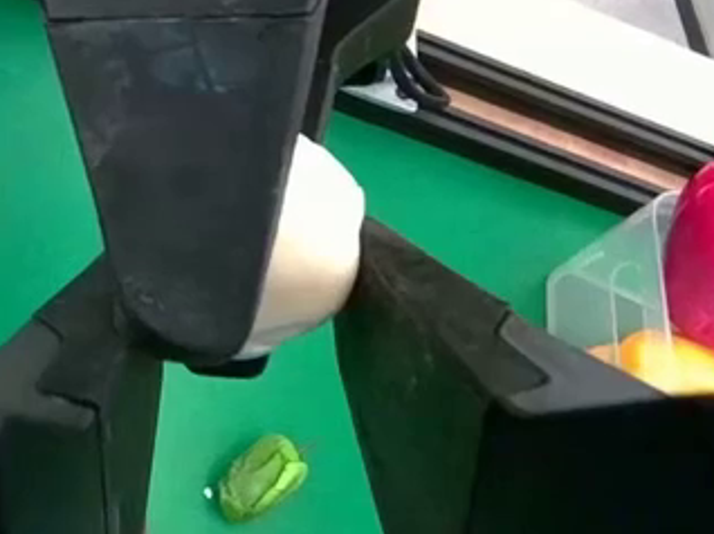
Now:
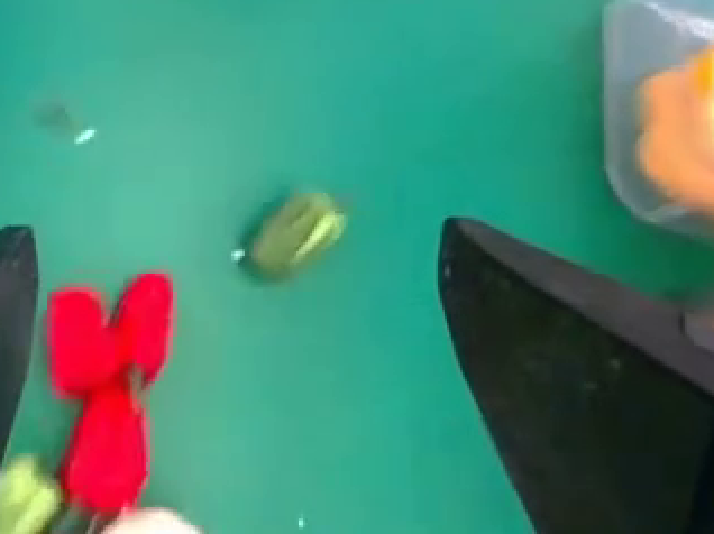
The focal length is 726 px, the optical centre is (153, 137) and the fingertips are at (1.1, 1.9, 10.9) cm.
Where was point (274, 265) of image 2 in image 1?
[240, 508]
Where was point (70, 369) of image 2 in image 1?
out of view
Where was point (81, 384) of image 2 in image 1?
out of view
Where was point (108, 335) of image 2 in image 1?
out of view
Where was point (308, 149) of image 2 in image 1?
[277, 398]
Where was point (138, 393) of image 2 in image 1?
out of view
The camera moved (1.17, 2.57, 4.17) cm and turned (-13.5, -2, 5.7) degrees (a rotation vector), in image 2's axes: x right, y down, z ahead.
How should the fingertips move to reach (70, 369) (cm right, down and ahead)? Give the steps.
Same point in image 1: out of view, so can't triangulate
Depth: about 25.5 cm
Right of the camera = (x - centre x) * depth / focal length = (70 - 153) * 25.5 / 726 = -2.9 cm
Down from the camera = (y - centre y) * depth / focal length = (369 - 137) * 25.5 / 726 = 8.1 cm
Offset = (right, down, depth) - fingertips = (-2.9, 8.1, 25.5) - (1.1, 1.9, 10.9) = (-4.0, 6.2, 14.6) cm
Between the fingers? no
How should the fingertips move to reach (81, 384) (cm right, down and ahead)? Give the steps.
Same point in image 1: out of view, so can't triangulate
Depth: about 25.5 cm
Right of the camera = (x - centre x) * depth / focal length = (81 - 153) * 25.5 / 726 = -2.5 cm
Down from the camera = (y - centre y) * depth / focal length = (384 - 137) * 25.5 / 726 = 8.7 cm
Offset = (right, down, depth) - fingertips = (-2.5, 8.7, 25.5) - (1.1, 1.9, 10.9) = (-3.6, 6.8, 14.6) cm
Between the fingers? no
